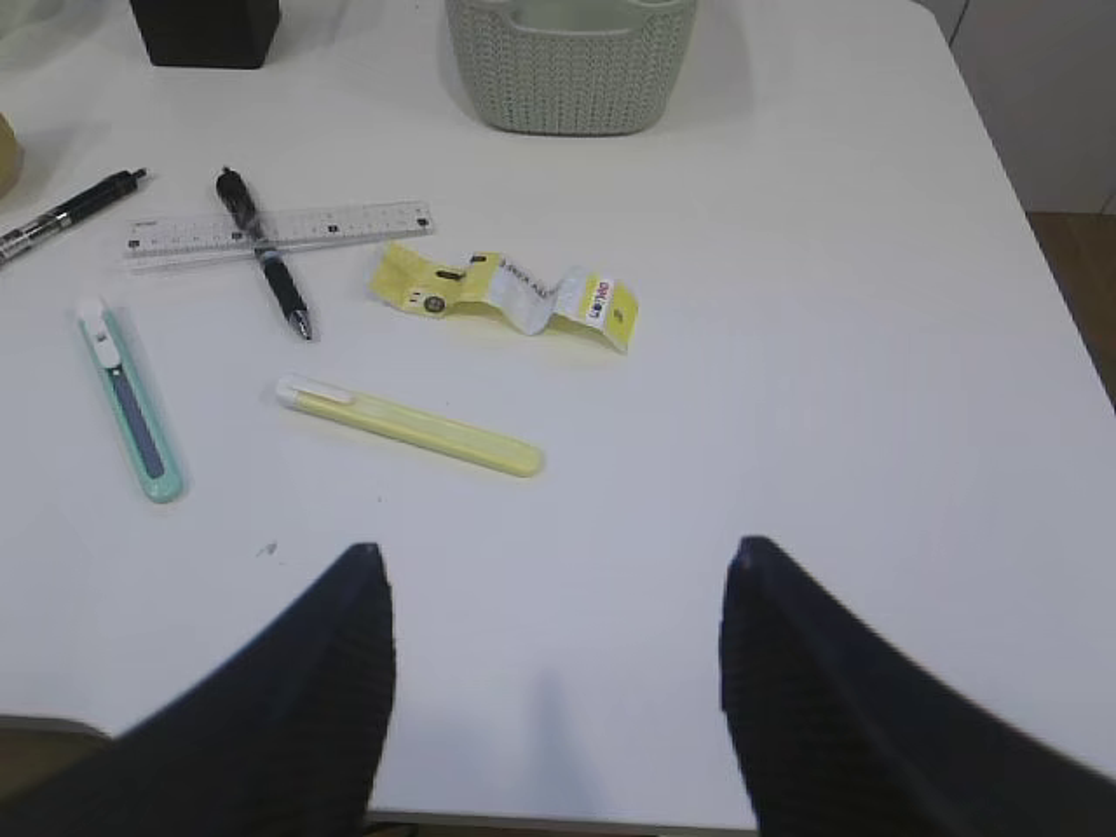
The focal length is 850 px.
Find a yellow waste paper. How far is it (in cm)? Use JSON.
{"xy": [412, 283], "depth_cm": 45.8}
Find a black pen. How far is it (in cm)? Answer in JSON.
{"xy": [231, 183], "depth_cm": 48.9}
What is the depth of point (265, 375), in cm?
41.7
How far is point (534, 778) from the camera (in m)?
0.309
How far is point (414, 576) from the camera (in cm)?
35.5
